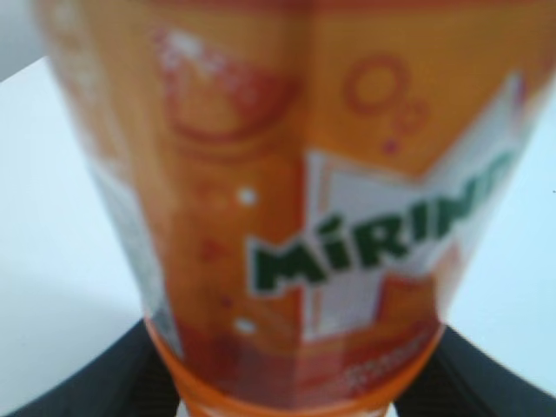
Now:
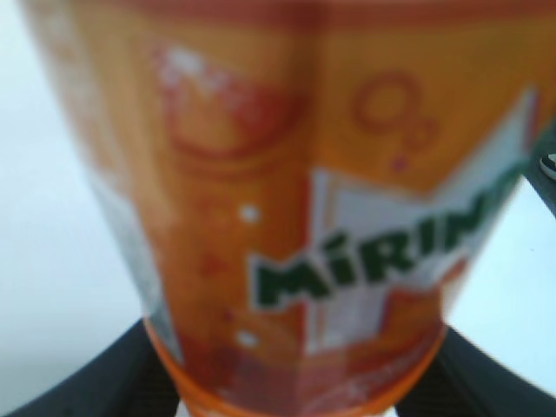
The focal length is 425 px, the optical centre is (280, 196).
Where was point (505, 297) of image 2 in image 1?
out of view
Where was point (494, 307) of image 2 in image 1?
out of view
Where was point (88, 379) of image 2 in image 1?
on the gripper
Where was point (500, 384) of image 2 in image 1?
on the gripper
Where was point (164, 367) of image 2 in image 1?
on the gripper
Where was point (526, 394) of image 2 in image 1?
on the gripper
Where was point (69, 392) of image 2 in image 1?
on the gripper
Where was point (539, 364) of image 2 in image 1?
out of view
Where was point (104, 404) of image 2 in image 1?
on the gripper
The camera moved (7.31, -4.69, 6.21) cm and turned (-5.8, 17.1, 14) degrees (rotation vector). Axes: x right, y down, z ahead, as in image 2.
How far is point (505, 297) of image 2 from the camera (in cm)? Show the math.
In image 1: out of view, so can't triangulate
Depth by eye ≈ 20.0 cm
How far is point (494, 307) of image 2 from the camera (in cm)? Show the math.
In image 1: out of view, so can't triangulate
Depth by eye ≈ 19.6 cm
